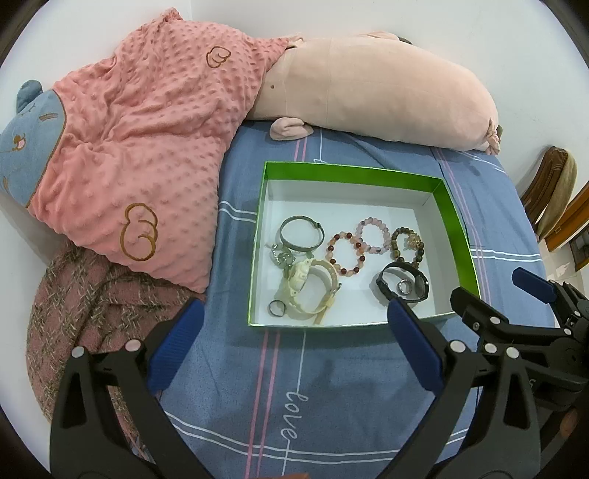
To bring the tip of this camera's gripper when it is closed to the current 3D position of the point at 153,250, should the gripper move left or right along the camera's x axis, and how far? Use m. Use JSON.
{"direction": "left", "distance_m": 0.142}

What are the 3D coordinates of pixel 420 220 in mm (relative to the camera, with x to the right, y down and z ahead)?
(213, -25, 340)

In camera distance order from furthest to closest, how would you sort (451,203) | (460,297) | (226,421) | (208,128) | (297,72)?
(297,72), (208,128), (451,203), (226,421), (460,297)

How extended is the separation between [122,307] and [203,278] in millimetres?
110

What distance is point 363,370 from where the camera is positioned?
23.2cm

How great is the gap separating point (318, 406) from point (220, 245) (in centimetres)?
24.3

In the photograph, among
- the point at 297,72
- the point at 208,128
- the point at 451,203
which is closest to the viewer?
the point at 451,203

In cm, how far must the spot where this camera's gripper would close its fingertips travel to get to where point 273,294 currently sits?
15.2

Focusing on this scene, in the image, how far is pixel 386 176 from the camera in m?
0.301

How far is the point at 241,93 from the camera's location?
0.334 metres

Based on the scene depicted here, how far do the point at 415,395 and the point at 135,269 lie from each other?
1.206 ft

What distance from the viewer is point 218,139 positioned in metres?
0.345

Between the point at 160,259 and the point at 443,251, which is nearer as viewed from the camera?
the point at 160,259

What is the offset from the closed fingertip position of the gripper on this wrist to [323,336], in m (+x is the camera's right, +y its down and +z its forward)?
(0.036, 0.088, 0.123)

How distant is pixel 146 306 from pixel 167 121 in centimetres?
24.3

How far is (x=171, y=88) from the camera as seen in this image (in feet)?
0.817

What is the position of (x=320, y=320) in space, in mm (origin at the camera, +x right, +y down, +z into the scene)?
(31, 101, 256)

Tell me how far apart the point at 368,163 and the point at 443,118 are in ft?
0.674

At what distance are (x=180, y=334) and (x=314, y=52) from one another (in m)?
0.515

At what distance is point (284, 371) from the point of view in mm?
231

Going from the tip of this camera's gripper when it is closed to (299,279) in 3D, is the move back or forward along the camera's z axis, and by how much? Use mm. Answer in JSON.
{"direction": "forward", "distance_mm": 114}

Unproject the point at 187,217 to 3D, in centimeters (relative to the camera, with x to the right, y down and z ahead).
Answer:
(-12.4, -2.1, 24.1)

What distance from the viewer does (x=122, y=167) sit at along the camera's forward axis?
0.594 ft

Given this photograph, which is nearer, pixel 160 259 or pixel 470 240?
pixel 160 259

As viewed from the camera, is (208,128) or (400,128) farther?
(400,128)

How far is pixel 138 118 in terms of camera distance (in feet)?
0.714

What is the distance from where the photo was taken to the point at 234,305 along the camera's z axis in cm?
26.7
